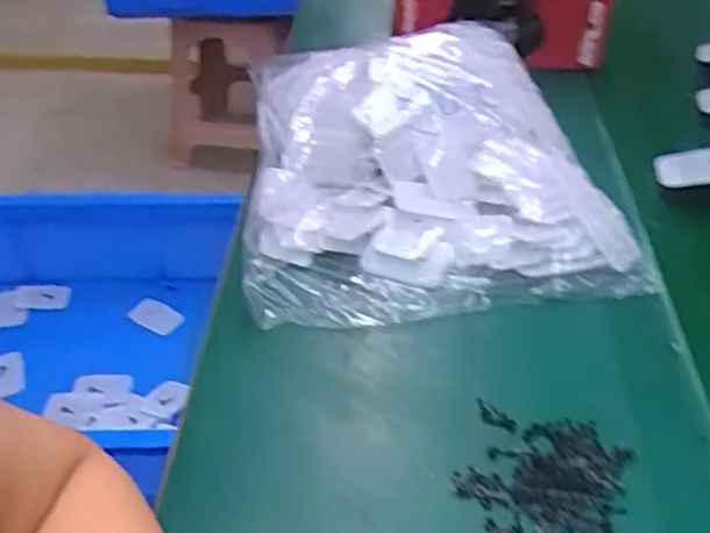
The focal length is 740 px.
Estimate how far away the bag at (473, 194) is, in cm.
64.5
